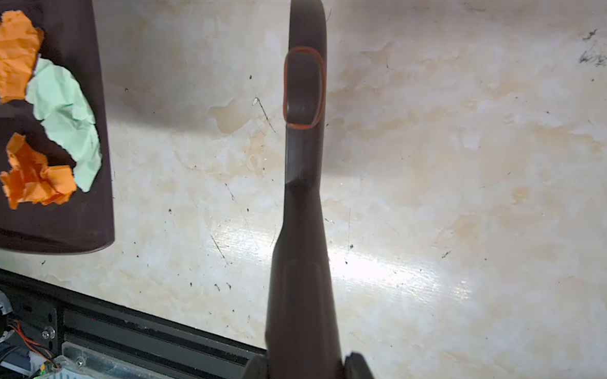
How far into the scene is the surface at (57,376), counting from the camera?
44.9 cm.
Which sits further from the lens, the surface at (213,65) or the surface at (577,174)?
The surface at (213,65).
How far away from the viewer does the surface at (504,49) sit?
26.0 cm.
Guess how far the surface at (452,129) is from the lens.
28.0 cm.
